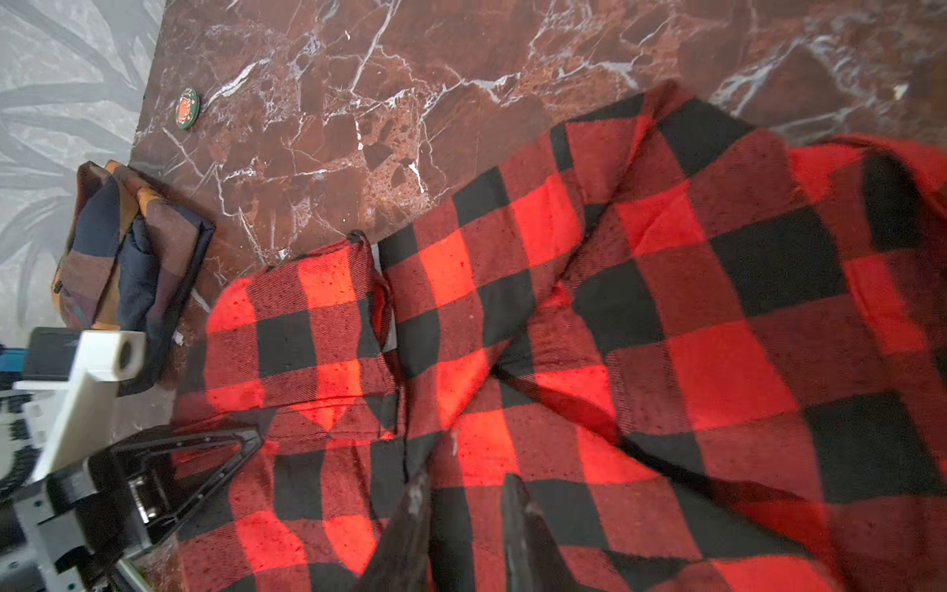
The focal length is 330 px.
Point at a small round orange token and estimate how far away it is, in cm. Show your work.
Location: (186, 109)
Edge pixels: (188, 88), (188, 129)
Span in the image = 129 − 88 = 41 px
Real span ≈ 4.9 cm
Distance = focal length × real span / span in the image = 330 × 4.9 / 41 = 39.4 cm
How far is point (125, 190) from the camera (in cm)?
38.1
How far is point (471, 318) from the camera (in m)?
0.208
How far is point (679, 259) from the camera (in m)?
0.172
